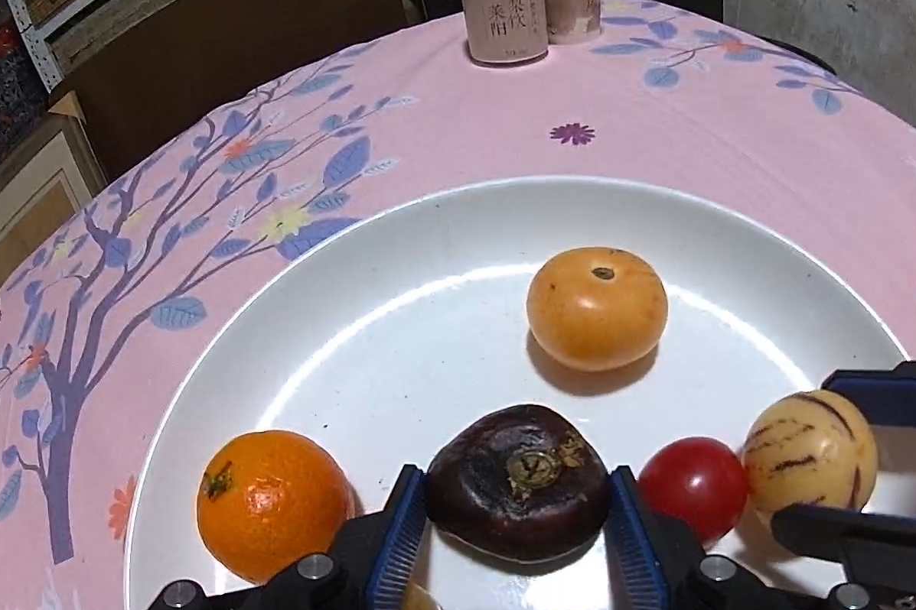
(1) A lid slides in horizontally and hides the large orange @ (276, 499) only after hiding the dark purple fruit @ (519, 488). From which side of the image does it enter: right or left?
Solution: right
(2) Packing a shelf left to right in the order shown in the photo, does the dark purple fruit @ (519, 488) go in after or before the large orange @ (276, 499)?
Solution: after
